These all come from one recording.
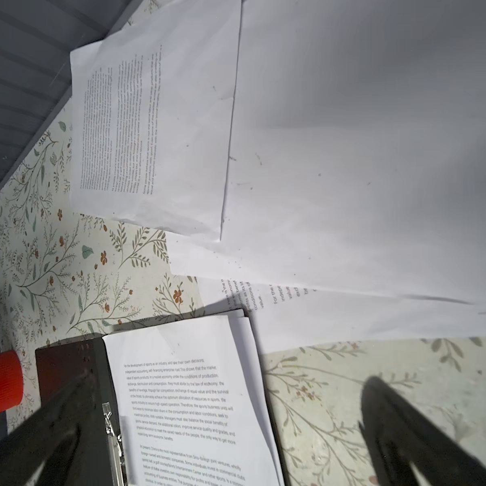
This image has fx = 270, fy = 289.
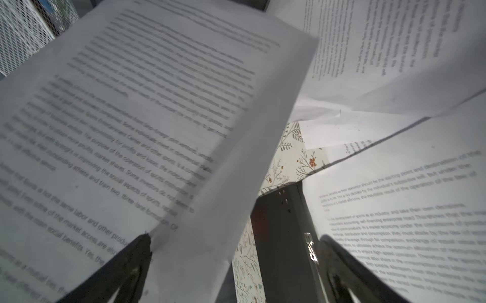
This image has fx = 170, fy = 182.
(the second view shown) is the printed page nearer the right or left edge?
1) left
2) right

2

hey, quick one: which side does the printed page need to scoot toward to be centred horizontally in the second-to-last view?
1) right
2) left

1

